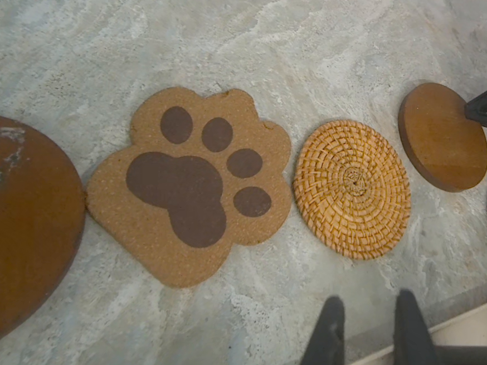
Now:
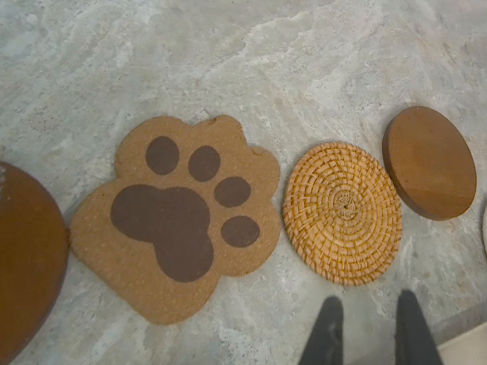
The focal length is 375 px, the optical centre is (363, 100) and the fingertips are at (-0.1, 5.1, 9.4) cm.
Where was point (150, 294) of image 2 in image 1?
[164, 257]
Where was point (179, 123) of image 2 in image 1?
[192, 95]
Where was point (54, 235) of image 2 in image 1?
[71, 196]
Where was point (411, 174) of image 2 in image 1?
[427, 149]
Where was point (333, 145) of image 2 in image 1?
[343, 123]
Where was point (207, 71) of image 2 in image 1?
[219, 45]
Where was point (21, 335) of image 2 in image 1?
[40, 291]
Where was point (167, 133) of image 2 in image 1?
[181, 104]
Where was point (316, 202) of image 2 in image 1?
[326, 177]
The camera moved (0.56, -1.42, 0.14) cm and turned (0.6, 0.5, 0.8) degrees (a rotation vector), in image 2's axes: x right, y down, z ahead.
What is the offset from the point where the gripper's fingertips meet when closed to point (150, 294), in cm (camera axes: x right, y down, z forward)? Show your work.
In image 1: (164, 257)
Lens distortion: small, but non-square pixels can throw off triangulation
Depth: about 21.2 cm
Right of the camera: about -12.1 cm
Down from the camera: about 10.3 cm
From the fingertips = (right, down, depth) - fingertips = (-12.1, 10.3, 21.2) - (-0.1, 5.1, 9.4) = (-12.0, 5.2, 11.8) cm
Would the fingertips close on that exact spot? no
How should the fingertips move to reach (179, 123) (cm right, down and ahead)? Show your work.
In image 1: (192, 95)
Lens distortion: small, but non-square pixels can throw off triangulation
Depth: about 26.0 cm
Right of the camera = (x - centre x) * depth / focal length = (179 - 363) * 26.0 / 375 = -12.8 cm
Down from the camera = (y - centre y) * depth / focal length = (123 - 100) * 26.0 / 375 = 1.6 cm
From the fingertips = (right, down, depth) - fingertips = (-12.8, 1.6, 26.0) - (-0.1, 5.1, 9.4) = (-12.7, -3.5, 16.6) cm
Would the fingertips close on that exact spot? no
